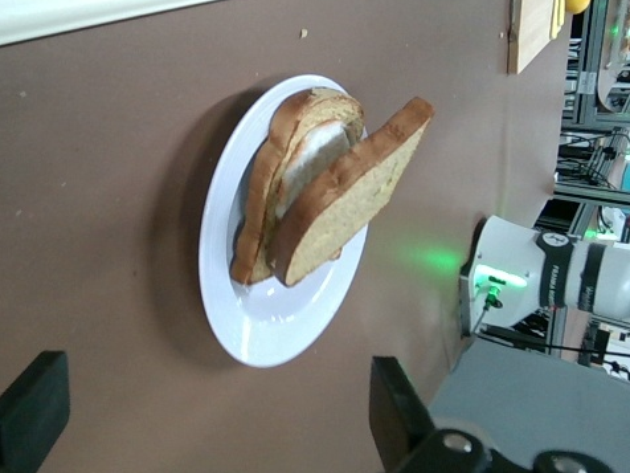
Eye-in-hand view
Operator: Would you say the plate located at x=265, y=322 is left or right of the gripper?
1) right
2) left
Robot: 1) right
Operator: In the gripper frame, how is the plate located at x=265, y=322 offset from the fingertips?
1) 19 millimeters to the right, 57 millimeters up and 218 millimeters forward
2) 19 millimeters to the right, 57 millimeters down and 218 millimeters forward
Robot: 2) 19 millimeters to the right, 57 millimeters down and 218 millimeters forward
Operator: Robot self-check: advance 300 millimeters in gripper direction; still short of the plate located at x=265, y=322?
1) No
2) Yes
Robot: 1) No
